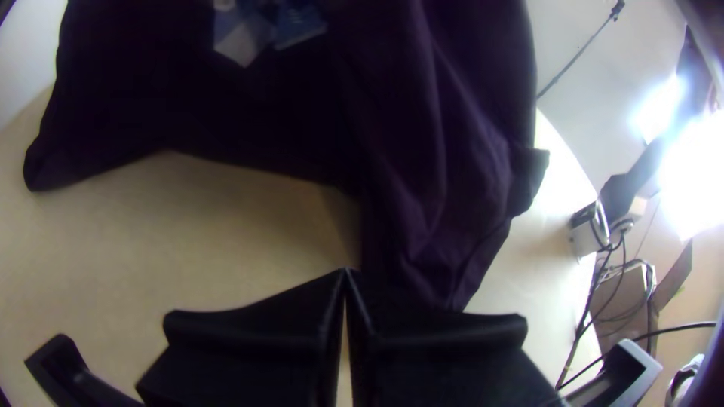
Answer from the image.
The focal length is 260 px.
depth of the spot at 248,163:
0.199 m
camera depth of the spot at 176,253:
0.155 m
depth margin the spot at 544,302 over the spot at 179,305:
0.089 m
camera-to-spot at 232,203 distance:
0.183 m
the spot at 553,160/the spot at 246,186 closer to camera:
the spot at 246,186
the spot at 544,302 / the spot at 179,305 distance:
0.371 m
